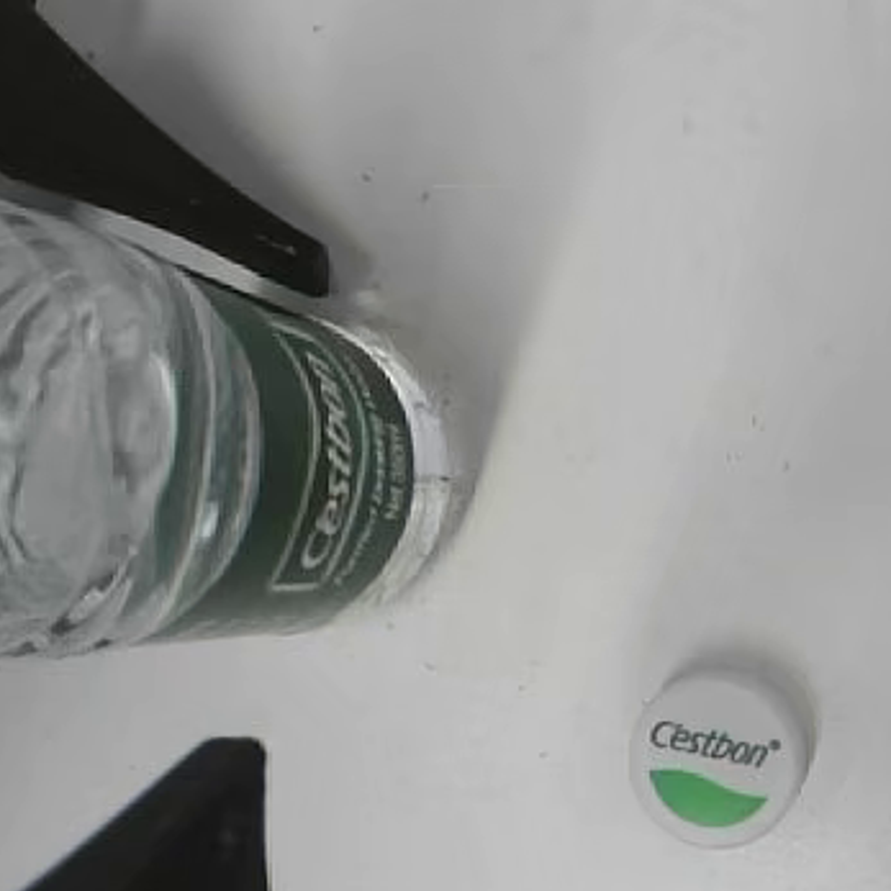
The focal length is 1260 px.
Determine whether the cap is narrower than 70 mm. Answer: Yes.
Estimate how far from the lens the cap is. Reply in plain English. Answer: The camera is 227 mm from the cap.
